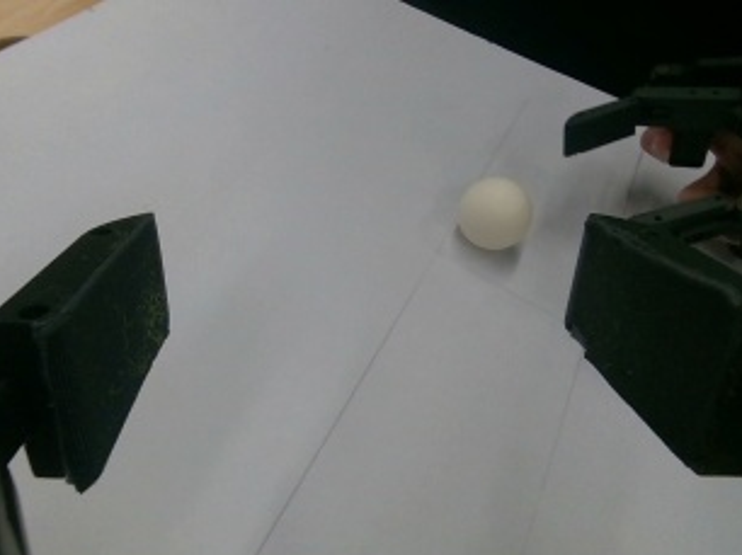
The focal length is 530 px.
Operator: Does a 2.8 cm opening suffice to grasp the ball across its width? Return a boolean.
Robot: false
